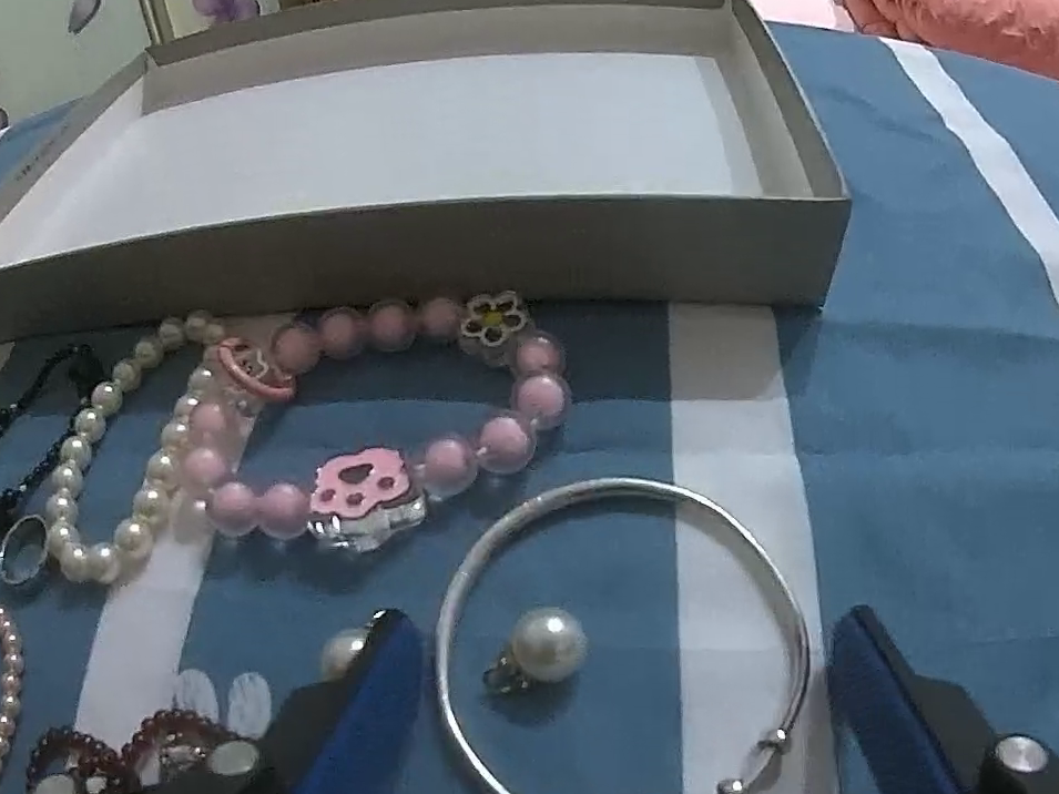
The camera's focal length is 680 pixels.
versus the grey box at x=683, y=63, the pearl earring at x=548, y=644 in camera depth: closer
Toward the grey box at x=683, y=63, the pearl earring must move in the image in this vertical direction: up.
